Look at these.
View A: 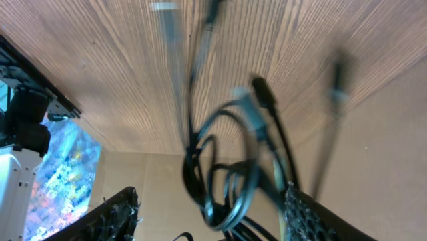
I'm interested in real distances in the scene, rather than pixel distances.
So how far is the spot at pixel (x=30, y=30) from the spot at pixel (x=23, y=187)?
27.6 centimetres
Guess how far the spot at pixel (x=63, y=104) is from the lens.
54.6 centimetres
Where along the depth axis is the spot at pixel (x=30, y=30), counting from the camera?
35.7 centimetres
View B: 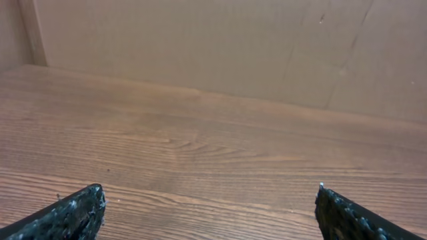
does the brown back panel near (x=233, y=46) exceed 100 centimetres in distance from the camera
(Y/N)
N
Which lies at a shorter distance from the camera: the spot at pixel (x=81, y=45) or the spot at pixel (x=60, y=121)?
the spot at pixel (x=60, y=121)
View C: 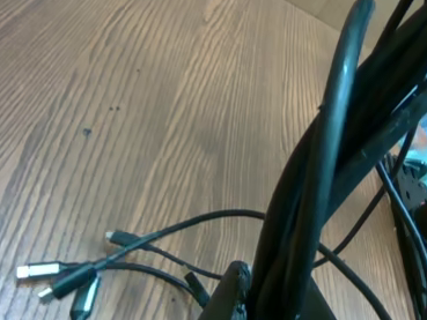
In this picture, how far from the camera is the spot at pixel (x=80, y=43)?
50.6 centimetres
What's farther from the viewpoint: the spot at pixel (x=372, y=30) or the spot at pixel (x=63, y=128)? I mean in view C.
the spot at pixel (x=372, y=30)
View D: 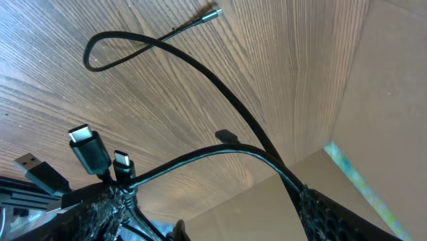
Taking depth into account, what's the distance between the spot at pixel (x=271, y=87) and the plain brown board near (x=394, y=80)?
26.1 centimetres
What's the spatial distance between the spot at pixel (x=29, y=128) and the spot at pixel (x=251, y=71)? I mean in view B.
50.2 centimetres
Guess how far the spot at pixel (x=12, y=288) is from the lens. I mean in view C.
32.0 centimetres
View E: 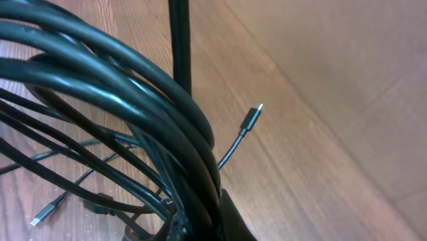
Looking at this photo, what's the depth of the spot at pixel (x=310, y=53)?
47.8 centimetres
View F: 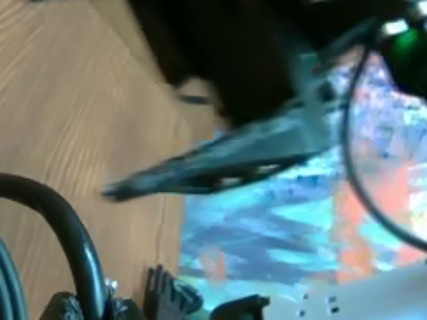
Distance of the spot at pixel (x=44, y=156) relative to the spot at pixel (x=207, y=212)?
65.4 centimetres
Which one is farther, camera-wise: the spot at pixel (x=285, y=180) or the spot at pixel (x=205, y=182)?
the spot at pixel (x=285, y=180)
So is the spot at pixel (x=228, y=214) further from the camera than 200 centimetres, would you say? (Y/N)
N
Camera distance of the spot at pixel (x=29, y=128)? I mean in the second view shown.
37.8 centimetres
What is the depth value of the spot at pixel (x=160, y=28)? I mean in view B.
56.0 centimetres
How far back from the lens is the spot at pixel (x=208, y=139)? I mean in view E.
7.7 centimetres
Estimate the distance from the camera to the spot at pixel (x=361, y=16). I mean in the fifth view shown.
36.5 centimetres
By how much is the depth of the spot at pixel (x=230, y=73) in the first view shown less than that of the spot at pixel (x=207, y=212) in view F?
82.7 centimetres
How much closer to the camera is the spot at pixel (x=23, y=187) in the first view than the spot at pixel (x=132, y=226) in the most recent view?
37.1 centimetres
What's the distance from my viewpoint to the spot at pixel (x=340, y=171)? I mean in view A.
60.7 centimetres
